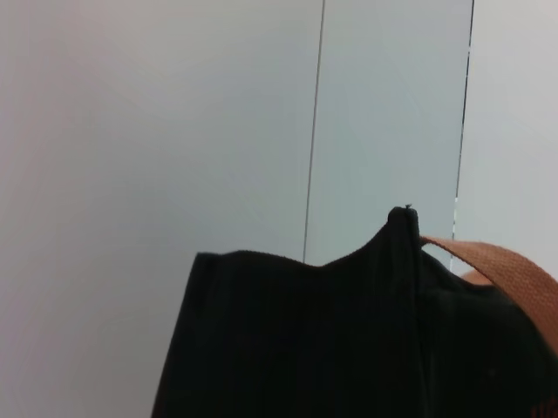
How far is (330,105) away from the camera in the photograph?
63.9 cm

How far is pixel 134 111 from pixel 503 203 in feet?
2.098

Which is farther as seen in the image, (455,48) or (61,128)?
(455,48)

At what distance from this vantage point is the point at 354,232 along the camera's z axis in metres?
0.701

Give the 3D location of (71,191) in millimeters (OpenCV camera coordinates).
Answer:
(-159, -16, 420)

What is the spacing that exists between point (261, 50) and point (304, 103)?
86 millimetres

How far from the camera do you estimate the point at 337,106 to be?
0.649 m

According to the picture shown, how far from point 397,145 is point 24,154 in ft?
1.682

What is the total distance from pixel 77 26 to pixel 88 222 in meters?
0.153

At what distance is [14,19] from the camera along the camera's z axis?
38.0 cm

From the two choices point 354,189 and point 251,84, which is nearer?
point 251,84

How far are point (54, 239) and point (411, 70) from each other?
1.822ft

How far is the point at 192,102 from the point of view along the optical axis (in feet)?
1.615

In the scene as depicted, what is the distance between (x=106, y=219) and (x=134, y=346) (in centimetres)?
11.8

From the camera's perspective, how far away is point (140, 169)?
0.461m

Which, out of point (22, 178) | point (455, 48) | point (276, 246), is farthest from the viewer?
point (455, 48)

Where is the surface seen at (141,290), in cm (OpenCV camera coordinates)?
(-11.6, 7.0, 47.1)

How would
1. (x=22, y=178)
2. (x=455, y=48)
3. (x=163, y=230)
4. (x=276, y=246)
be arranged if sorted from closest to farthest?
(x=22, y=178) → (x=163, y=230) → (x=276, y=246) → (x=455, y=48)

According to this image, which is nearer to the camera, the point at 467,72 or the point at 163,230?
the point at 163,230

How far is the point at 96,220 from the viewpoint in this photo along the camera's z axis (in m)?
0.437

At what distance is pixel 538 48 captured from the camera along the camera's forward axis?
0.839 meters

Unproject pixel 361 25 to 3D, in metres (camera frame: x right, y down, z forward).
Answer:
(0.110, -0.233, 0.668)

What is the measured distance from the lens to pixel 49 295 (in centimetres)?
41.6
